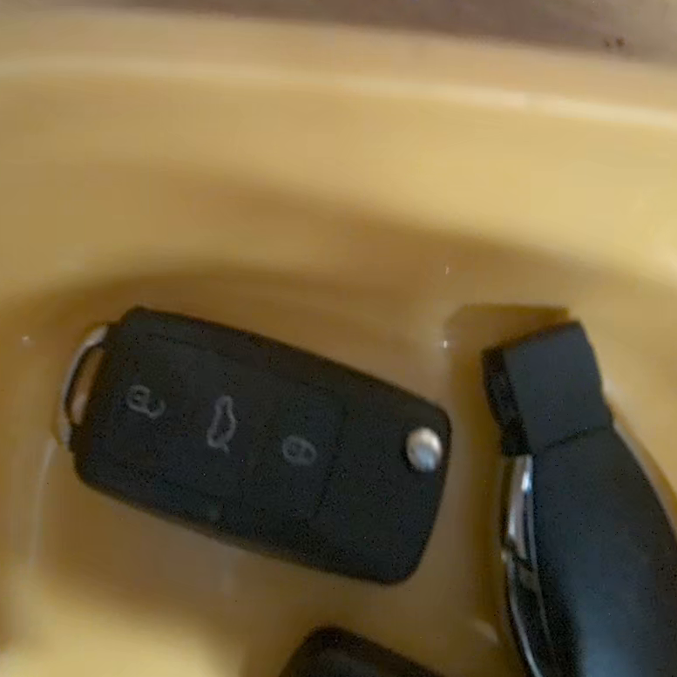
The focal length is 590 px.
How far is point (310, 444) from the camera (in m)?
0.100
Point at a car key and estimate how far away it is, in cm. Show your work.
Position in the image: (236, 434)
Edge pixels: (67, 379), (439, 503)
Size in pixels = √((439 − 67)² + (503 − 379)²) = 392 px
Real size ≈ 7.0 cm
Distance = focal length × real size ÷ size in pixels = 590 × 7.0 ÷ 392 = 10.5 cm
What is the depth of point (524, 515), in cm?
10.5
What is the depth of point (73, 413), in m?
0.107
